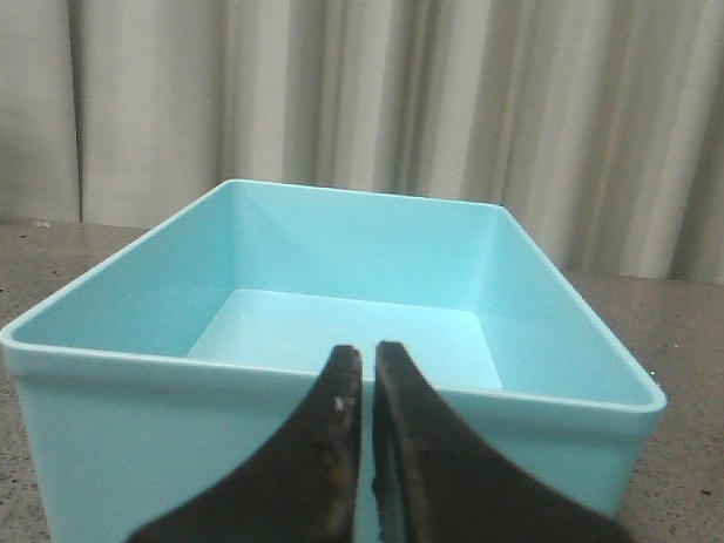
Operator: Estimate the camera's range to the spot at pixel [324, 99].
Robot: 26.1in
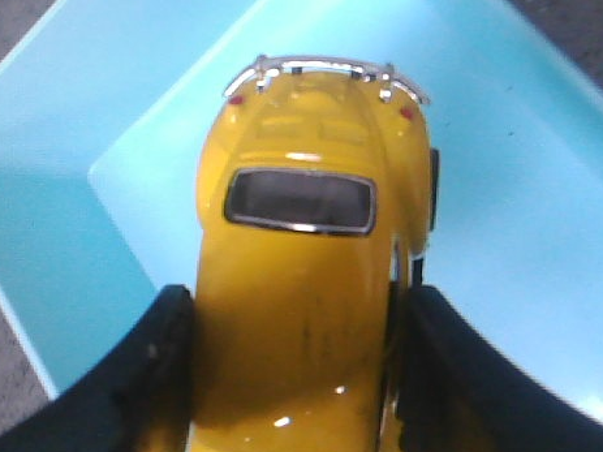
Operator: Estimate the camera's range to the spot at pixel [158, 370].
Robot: 3.3in
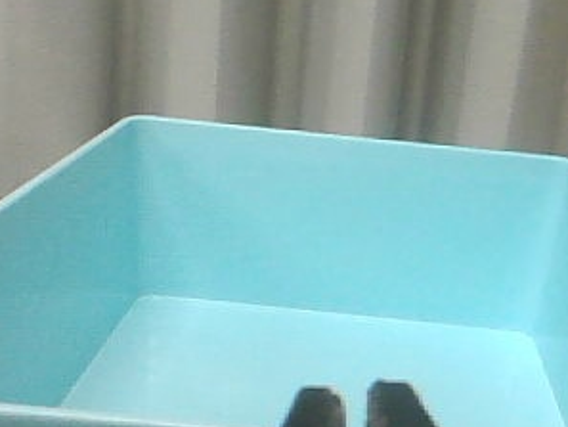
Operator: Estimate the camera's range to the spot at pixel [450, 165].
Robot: 19.2in
